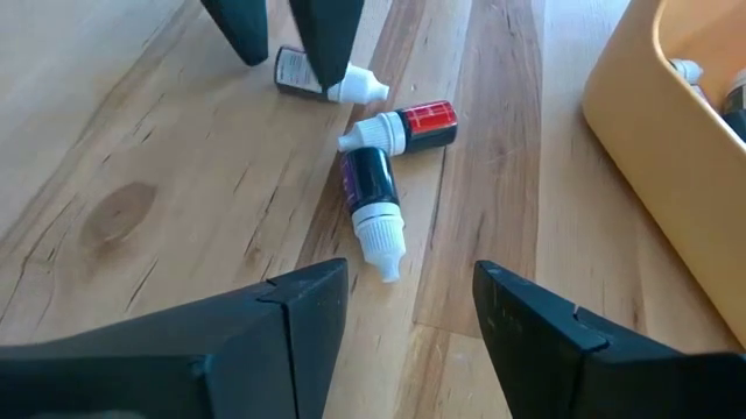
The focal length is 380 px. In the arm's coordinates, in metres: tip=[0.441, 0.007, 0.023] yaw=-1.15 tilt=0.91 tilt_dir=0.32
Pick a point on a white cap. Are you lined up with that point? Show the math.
White cap: at (377, 219)
Going straight down, the gripper lands at: (400, 303)
Error right in the picture ≈ -0.010 m
Error up in the picture ≈ 0.023 m
Picture right, in the arm's axes = (cos(yaw), sin(yaw)) = (cos(-1.15), sin(-1.15)) = (0.408, -0.913)
Picture up, in the arm's axes = (-sin(yaw), cos(yaw)) = (0.913, 0.408)
Move = error right × picture right + error up × picture up = -0.010 × (0.408, -0.913) + 0.023 × (0.913, 0.408) = (0.017, 0.019) m
New position = tip + move = (0.441, 0.007) + (0.017, 0.019) = (0.458, 0.026) m
Length of the move = √(0.017² + 0.019²) = 0.025 m
Lined up (within 0.02 m)? 0.025 ≥ 0.02, so no
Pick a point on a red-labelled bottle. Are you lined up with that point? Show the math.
Red-labelled bottle: at (415, 128)
Going straight down, the gripper lands at: (400, 303)
Error right in the picture ≈ 0.005 m
Error up in the picture ≈ 0.065 m
Picture right, in the arm's axes = (cos(yaw), sin(yaw)) = (cos(-1.15), sin(-1.15)) = (0.408, -0.913)
Picture up, in the arm's axes = (-sin(yaw), cos(yaw)) = (0.913, 0.408)
Move = error right × picture right + error up × picture up = 0.005 × (0.408, -0.913) + 0.065 × (0.913, 0.408) = (0.061, 0.022) m
New position = tip + move = (0.441, 0.007) + (0.061, 0.022) = (0.502, 0.029) m
Length of the move = √(0.061² + 0.022²) = 0.065 m
Lined up (within 0.02 m)? 0.065 ≥ 0.02, so no
